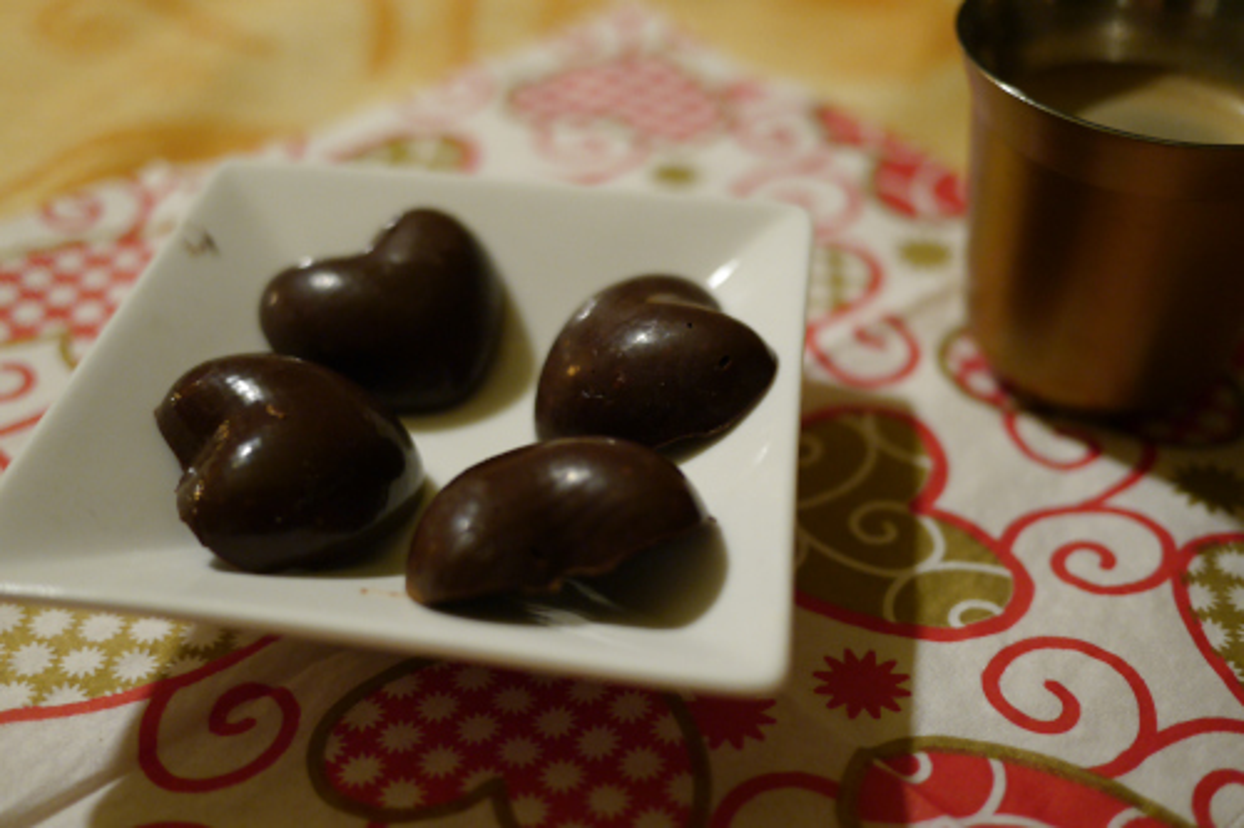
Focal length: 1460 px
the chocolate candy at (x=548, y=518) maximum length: 36 millimetres
